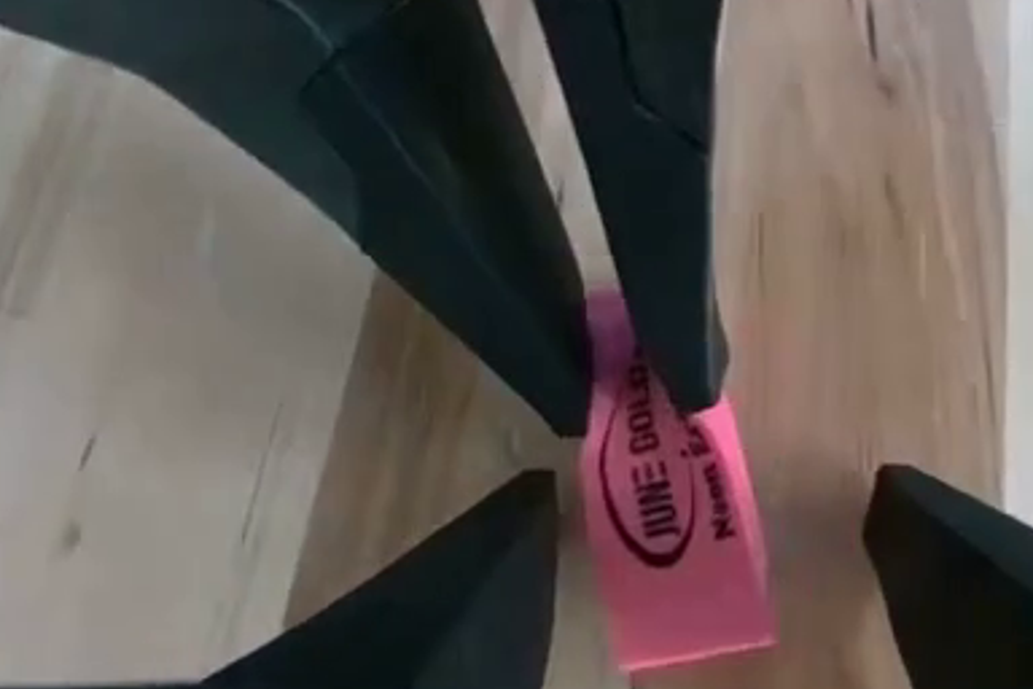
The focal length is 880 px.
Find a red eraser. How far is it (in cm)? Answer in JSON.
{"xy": [668, 496], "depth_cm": 10.7}
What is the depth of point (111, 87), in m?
0.14
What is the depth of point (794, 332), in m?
0.12
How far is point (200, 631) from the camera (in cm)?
11.0
